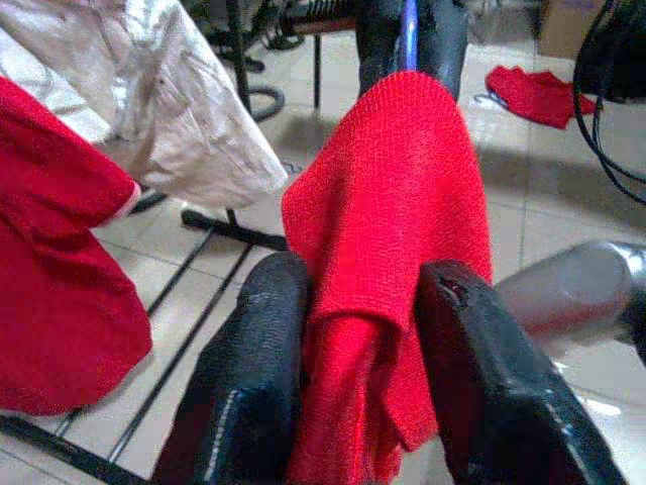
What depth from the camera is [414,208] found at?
0.099m

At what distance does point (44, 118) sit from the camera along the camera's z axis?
0.424 meters

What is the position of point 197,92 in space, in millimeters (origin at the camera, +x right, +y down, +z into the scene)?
(-223, -265, 706)

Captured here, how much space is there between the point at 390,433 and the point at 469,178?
71mm

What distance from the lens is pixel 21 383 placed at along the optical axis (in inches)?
25.08

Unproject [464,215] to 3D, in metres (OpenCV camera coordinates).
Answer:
(0.037, -0.008, 0.110)

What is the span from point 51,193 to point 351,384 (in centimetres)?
51.5

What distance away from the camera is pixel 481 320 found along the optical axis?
0.220 ft

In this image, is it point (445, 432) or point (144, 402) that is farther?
point (144, 402)

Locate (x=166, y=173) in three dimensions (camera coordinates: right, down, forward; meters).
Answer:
(-0.310, -0.139, 0.789)

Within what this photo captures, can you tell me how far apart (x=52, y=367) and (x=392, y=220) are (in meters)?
0.750

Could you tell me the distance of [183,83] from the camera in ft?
2.257

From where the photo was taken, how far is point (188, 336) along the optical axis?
3.148ft

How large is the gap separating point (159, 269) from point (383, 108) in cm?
107.6

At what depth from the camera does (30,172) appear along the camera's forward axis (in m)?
0.451

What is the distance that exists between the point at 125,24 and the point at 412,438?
72.7 cm

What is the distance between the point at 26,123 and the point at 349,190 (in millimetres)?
459

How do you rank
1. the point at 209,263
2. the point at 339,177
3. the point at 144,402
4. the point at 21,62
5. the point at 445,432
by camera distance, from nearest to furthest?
the point at 445,432, the point at 339,177, the point at 21,62, the point at 144,402, the point at 209,263

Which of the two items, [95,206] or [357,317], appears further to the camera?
[95,206]

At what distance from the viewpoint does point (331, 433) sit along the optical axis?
7.1cm

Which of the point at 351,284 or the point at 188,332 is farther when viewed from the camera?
the point at 188,332

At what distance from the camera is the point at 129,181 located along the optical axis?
1.638 ft

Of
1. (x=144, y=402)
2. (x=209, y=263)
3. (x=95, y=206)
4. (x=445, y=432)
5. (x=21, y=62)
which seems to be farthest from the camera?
(x=209, y=263)
